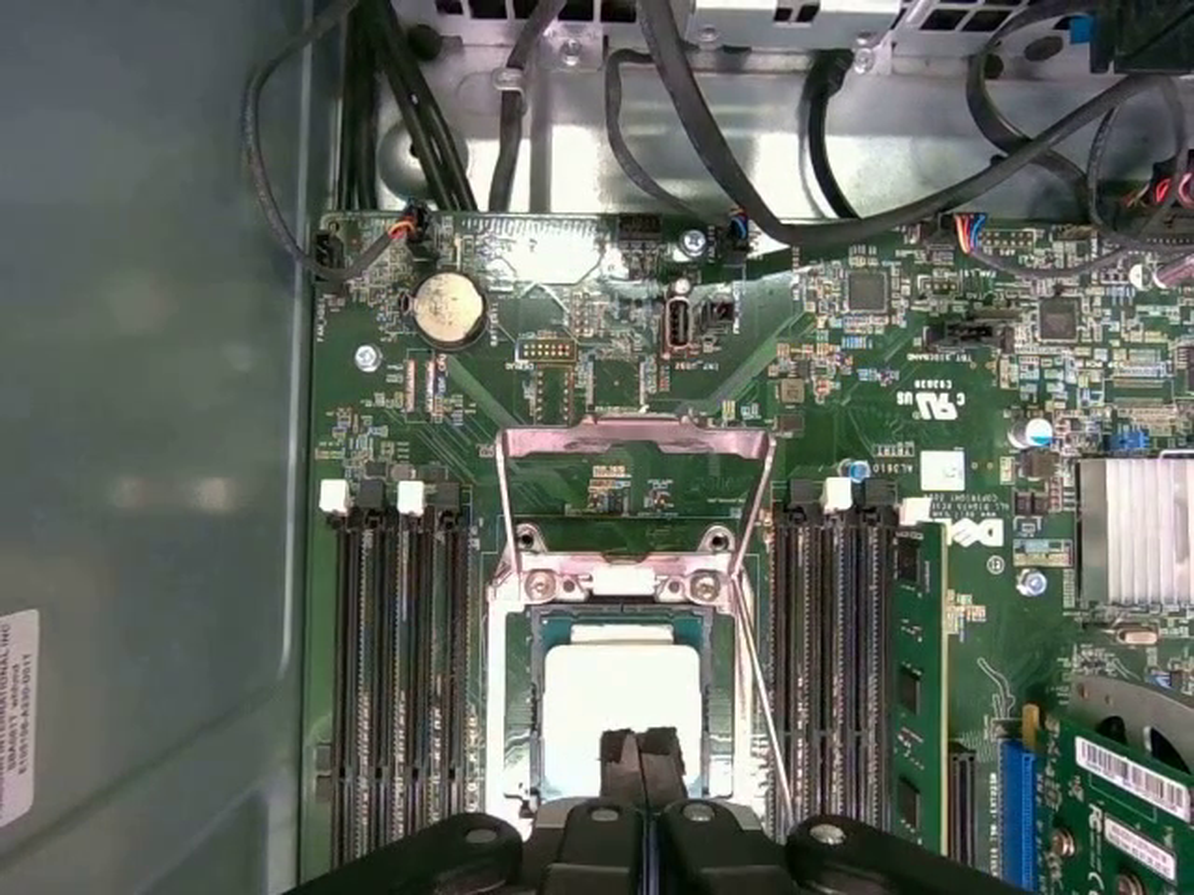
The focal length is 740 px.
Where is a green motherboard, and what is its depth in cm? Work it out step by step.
Location: (905, 457)
Edges: (309, 542), (1085, 558)
Apparent span = √((1085 - 309)² + (558 - 542)²) = 776 px
Actual span ≈ 22.7 cm
Distance from the camera = focal length × actual span / apparent span = 740 × 22.7 / 776 = 21.6 cm
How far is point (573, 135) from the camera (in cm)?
23.5
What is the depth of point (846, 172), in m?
0.234
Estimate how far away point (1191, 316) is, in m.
0.221
